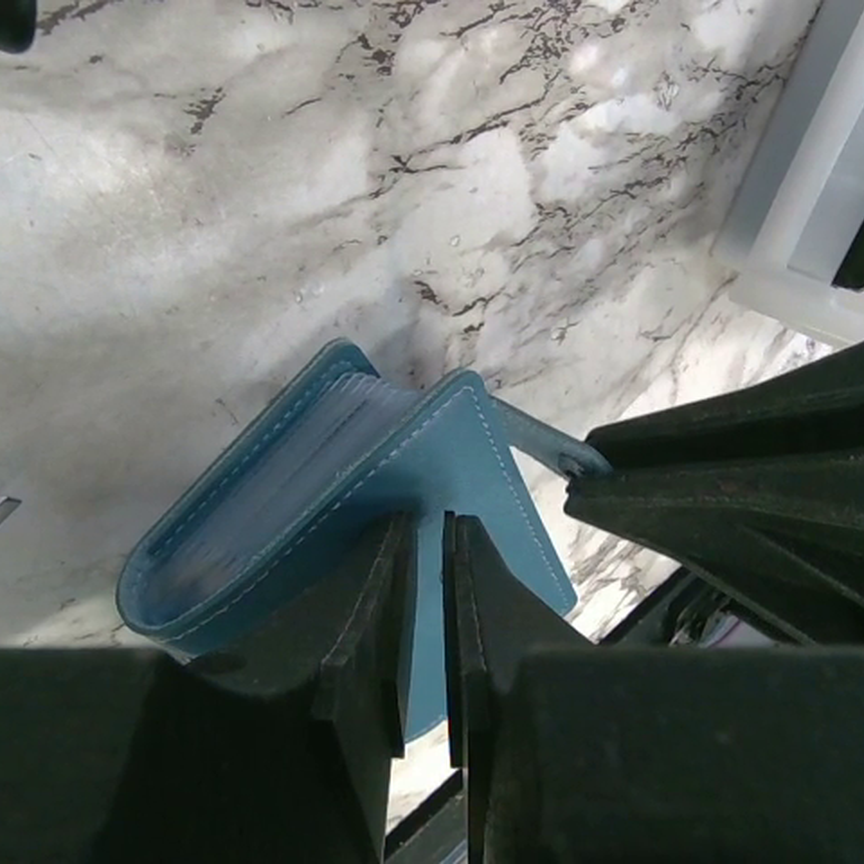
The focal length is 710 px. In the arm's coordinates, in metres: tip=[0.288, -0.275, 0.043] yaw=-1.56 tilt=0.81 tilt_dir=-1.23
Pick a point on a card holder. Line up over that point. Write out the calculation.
Card holder: pixel (353, 449)
Spot straight below the gripper: (423, 526)
Offset right in the image ≈ -0.009 m
Offset up in the image ≈ 0.020 m
Image right, in the arm's axes = (cos(yaw), sin(yaw)) = (cos(-1.56), sin(-1.56)) = (0.011, -1.000)
Image up, in the arm's axes = (-sin(yaw), cos(yaw)) = (1.000, 0.011)
Move = offset right × image right + offset up × image up = -0.009 × (0.011, -1.000) + 0.020 × (1.000, 0.011) = (0.020, 0.009) m
Goal = tip + move = (0.288, -0.275) + (0.020, 0.009) = (0.308, -0.266) m
Distance to move = √(0.020² + 0.009²) = 0.022 m
Lined up before moving (within 0.02 m)? 0.022 ≥ 0.02, so no
